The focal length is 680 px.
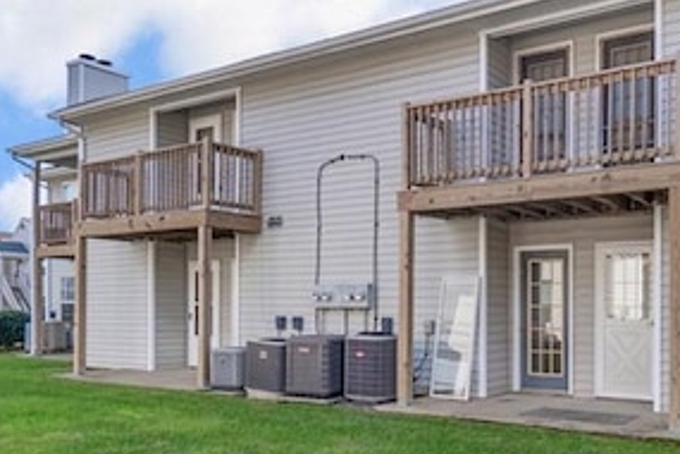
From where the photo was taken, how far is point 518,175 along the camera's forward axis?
7497 mm

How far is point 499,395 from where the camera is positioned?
8730mm

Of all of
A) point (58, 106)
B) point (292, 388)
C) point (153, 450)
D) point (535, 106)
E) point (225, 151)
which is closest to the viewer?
point (153, 450)

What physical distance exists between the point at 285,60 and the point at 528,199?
5.21 metres

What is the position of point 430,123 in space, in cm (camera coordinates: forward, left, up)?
(853, -117, 127)

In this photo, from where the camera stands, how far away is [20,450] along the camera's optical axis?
658cm

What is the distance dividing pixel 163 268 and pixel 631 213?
9015mm

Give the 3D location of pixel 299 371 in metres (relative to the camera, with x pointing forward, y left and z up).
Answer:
(9.59, 0.51, -2.02)

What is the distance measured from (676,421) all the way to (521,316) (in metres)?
3.41

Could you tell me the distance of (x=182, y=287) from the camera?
1403cm

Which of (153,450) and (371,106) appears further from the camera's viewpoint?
(371,106)

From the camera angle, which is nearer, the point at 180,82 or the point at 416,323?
the point at 416,323

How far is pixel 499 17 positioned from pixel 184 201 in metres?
5.69

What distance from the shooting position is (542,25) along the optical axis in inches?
343

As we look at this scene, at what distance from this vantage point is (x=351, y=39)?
10.3 metres

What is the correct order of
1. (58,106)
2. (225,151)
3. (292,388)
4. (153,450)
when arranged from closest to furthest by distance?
1. (153,450)
2. (292,388)
3. (225,151)
4. (58,106)

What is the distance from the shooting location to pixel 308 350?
9517mm

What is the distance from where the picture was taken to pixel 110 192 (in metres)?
13.0

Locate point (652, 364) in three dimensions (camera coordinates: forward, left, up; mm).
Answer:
(7557, -3805, -1662)

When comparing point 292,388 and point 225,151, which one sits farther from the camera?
point 225,151

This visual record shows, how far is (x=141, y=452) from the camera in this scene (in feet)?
20.5

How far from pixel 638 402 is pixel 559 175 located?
3.07m

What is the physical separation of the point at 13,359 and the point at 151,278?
5.16 metres
